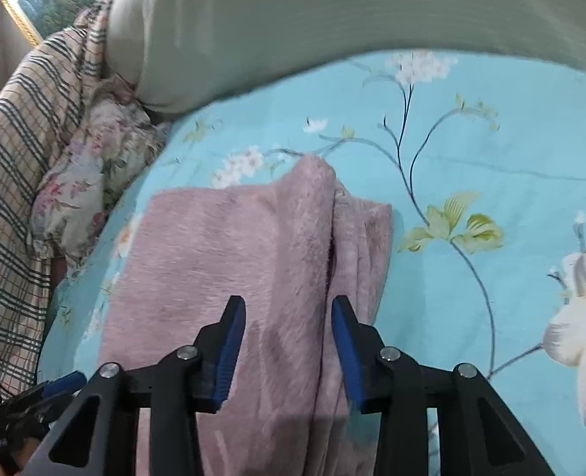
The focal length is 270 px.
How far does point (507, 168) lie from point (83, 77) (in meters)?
0.755

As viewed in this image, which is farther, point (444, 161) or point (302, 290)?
point (444, 161)

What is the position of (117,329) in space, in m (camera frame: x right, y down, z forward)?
(-0.144, 0.076, 0.175)

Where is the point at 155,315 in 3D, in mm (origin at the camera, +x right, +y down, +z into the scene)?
(-108, 61, 184)

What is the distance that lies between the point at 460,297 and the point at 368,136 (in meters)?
0.168

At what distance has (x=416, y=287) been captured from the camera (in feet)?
0.551

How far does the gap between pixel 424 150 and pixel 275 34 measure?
26.3 cm

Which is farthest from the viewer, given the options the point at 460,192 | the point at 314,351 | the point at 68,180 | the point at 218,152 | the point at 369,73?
the point at 68,180

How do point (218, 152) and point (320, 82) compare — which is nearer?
point (320, 82)

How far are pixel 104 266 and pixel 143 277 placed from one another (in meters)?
0.271

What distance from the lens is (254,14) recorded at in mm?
266

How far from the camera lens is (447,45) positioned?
0.219 metres

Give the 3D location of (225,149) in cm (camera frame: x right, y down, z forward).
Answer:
(-9.2, -12.2, 34.5)

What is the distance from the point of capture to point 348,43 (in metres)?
0.273

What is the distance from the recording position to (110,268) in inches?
14.51

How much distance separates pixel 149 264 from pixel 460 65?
395 mm

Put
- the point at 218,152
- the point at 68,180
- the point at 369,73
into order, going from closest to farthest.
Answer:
the point at 369,73, the point at 218,152, the point at 68,180

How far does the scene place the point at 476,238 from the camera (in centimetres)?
16.0

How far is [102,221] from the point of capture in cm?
47.7

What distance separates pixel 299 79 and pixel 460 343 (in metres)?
0.363

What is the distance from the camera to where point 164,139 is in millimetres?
508

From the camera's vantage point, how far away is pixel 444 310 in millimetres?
151

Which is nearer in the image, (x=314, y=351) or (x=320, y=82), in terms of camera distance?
(x=314, y=351)
